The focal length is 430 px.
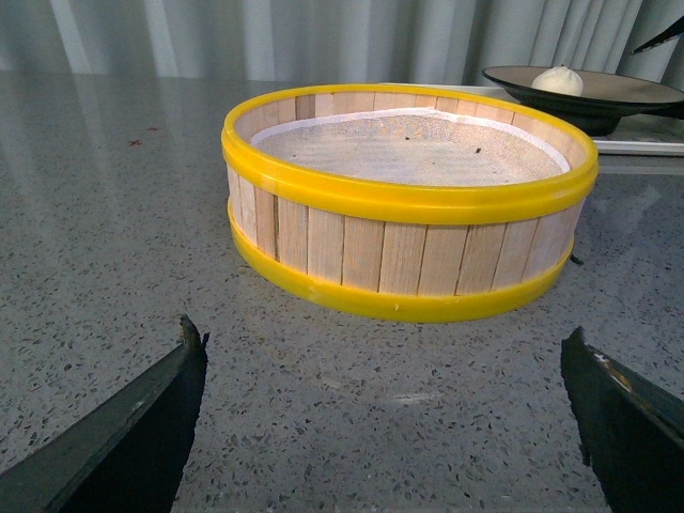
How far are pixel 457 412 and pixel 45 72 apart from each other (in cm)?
83.5

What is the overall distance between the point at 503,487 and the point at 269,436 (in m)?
0.08

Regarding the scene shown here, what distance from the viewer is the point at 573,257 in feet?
0.85

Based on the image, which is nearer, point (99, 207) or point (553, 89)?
point (99, 207)

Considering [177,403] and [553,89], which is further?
[553,89]

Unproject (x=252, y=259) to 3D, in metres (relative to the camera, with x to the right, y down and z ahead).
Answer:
(-0.047, -0.002, 0.225)

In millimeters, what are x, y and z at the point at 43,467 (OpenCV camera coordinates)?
(-43, 30, 61)

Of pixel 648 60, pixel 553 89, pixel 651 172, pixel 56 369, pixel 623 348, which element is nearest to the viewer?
pixel 56 369

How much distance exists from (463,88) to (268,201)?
58.5 centimetres

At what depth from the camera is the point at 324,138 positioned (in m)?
0.34

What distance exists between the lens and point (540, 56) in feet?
2.25

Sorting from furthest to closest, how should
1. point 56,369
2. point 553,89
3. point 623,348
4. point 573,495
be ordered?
point 553,89
point 623,348
point 56,369
point 573,495

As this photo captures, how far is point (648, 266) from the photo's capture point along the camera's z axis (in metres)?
0.25

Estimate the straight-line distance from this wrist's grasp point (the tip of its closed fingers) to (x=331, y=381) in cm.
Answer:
7.4

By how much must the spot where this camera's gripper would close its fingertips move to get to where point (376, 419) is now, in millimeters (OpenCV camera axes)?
(4, 36, 53)

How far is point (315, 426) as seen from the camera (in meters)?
0.15

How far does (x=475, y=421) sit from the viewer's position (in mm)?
156

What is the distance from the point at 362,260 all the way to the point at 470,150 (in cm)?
18.9

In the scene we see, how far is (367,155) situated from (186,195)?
0.14 meters

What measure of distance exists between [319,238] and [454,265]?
0.198 feet

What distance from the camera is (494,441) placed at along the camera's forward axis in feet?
0.49

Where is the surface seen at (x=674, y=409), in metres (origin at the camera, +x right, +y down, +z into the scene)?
(0.058, 0.026, 0.073)

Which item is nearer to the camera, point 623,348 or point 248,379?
point 248,379

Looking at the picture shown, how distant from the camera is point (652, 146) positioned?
44.6 centimetres

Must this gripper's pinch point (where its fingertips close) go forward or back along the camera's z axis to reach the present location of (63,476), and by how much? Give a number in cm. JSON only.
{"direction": "back", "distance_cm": 4.2}

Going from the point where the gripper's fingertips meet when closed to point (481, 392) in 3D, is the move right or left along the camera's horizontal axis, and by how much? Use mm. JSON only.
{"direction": "right", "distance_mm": 46}

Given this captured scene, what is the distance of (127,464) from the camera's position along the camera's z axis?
69 millimetres
